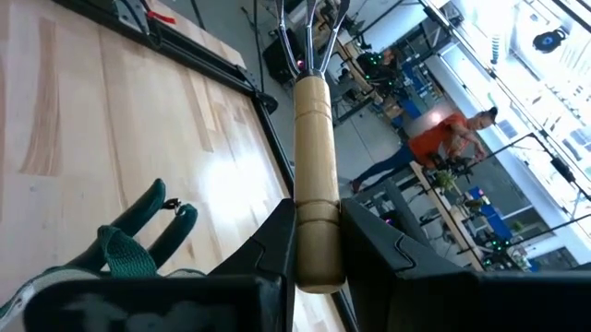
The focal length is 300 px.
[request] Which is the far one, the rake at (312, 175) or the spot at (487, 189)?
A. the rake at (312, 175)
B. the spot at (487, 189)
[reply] B
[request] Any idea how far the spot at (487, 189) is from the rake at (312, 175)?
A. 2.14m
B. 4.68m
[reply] B
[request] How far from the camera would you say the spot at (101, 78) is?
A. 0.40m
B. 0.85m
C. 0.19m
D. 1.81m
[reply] A
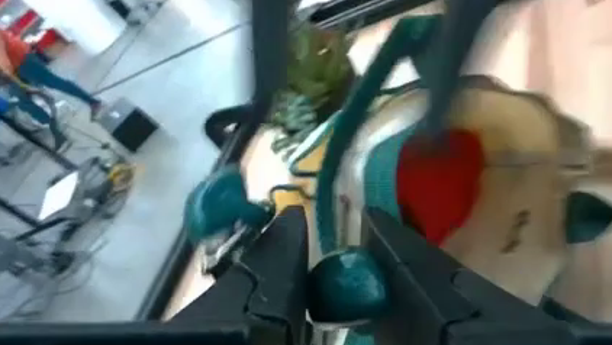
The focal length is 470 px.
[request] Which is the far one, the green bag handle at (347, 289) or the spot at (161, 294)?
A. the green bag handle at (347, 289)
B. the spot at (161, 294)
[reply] B
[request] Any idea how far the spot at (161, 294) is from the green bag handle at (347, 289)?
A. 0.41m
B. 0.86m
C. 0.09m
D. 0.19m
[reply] A
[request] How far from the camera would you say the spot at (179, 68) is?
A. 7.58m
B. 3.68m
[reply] B
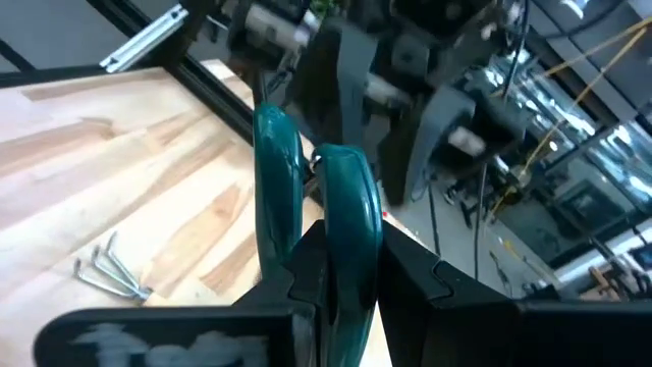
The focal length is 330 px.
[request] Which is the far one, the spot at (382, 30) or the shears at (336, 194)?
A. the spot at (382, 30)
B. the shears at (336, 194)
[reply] A
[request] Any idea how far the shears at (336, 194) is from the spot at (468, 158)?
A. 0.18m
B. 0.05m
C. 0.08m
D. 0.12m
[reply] A
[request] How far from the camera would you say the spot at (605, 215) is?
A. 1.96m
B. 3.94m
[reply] B
